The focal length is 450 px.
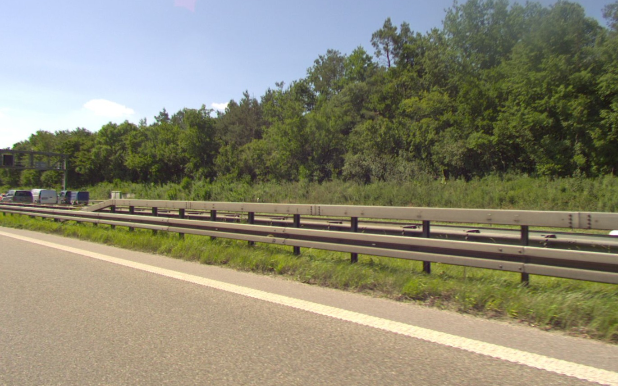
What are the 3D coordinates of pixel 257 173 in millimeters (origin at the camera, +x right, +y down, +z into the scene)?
(-5774, -2161, 50247)

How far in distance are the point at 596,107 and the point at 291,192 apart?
2436 cm

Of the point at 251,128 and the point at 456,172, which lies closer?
the point at 456,172

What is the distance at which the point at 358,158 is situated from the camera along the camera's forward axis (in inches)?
1523

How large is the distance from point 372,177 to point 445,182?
8.75 meters

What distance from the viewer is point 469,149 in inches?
1312

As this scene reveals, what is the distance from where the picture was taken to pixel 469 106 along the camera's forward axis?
3546cm

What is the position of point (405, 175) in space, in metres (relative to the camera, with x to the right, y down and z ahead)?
(7.68, -1.33, 35.56)

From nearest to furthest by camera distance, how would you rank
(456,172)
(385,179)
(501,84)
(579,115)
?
1. (579,115)
2. (501,84)
3. (456,172)
4. (385,179)

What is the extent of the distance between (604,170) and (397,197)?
1301 cm

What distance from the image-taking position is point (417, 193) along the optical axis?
32844 mm

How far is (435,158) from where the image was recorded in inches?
1408

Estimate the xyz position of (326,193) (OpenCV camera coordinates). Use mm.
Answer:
(1490, 63, 38461)

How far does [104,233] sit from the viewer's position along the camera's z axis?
12.4 meters

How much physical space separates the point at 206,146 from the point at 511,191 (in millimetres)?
40135

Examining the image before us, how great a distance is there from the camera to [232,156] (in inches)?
2131

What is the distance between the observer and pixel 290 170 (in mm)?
46916

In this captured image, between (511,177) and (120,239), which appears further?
(511,177)

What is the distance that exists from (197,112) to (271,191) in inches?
799

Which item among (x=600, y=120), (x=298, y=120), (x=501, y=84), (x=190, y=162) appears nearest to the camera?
(x=600, y=120)

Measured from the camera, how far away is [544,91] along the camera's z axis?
2940cm

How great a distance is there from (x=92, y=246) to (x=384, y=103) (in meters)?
36.0

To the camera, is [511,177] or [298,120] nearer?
[511,177]
